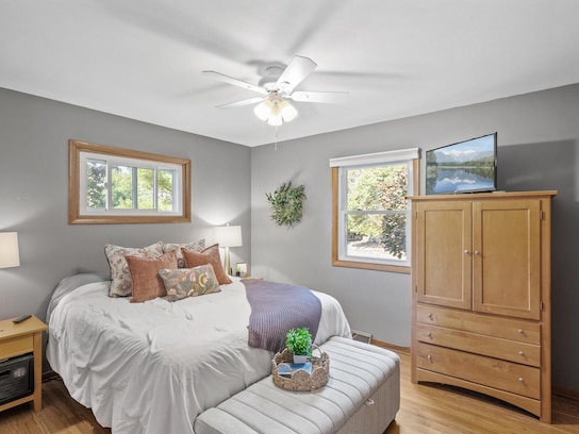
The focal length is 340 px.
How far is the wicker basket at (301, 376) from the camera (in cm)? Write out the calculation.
Edges: (271, 369), (329, 369)
Actual span ≈ 32.3 cm
Span in the image = 329 - 271 = 58 px
Distance = focal length × actual span / span in the image = 340 × 32.3 / 58 = 189.3 cm
